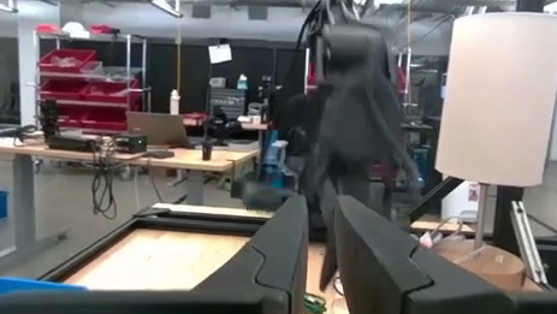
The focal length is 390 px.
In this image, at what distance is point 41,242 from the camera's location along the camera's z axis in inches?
105.32

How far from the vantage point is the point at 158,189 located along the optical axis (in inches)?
135.00

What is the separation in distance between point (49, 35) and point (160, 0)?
1361 millimetres

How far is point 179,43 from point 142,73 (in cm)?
60.6

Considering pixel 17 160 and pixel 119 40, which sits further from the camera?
pixel 119 40

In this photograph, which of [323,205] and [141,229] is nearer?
[323,205]

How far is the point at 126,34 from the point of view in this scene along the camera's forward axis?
4.882 metres

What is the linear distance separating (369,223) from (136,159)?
199.1 centimetres

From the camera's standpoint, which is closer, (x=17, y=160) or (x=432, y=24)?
(x=17, y=160)

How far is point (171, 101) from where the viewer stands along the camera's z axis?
4.780 metres

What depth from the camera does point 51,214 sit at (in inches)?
129.98

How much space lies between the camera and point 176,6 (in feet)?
16.142

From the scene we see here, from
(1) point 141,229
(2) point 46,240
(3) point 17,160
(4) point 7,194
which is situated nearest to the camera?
(1) point 141,229

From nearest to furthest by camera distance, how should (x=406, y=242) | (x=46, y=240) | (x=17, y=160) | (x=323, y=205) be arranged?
(x=406, y=242), (x=323, y=205), (x=17, y=160), (x=46, y=240)

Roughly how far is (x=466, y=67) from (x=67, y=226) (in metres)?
3.235

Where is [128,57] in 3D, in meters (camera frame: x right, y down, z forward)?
(-1.825, -1.215, 4.743)

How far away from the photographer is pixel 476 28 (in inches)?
21.75

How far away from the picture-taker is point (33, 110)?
4793 millimetres

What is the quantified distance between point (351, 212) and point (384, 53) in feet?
1.067

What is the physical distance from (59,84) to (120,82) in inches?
25.32

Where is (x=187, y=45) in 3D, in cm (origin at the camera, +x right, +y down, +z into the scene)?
(-115.3, -141.6, 492.3)

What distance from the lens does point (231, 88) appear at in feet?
16.060

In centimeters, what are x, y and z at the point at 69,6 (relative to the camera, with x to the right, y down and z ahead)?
(-263.4, -189.4, 489.5)
